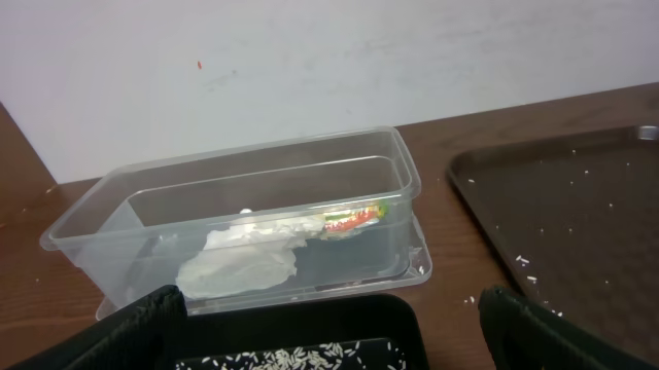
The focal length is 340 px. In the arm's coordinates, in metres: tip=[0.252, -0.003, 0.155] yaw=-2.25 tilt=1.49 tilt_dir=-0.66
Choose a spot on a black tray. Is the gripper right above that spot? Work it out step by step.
Black tray: at (559, 193)
Where the gripper would land: below the picture
Gap right in the picture ≈ 0.232 m
Gap up in the picture ≈ 0.252 m
Picture right, in the arm's axes = (cos(yaw), sin(yaw)) = (cos(-2.25), sin(-2.25)) = (-0.628, -0.778)
Picture up, in the arm's axes = (-sin(yaw), cos(yaw)) = (0.778, -0.628)
Move = gap right × picture right + gap up × picture up = 0.232 × (-0.628, -0.778) + 0.252 × (0.778, -0.628) = (0.050, -0.339) m
Target = tip + move = (0.252, -0.003) + (0.050, -0.339) = (0.302, -0.342) m
Distance to move = √(0.050² + (-0.339)²) = 0.343 m
Lined up (within 0.02 m)? 0.343 ≥ 0.02, so no
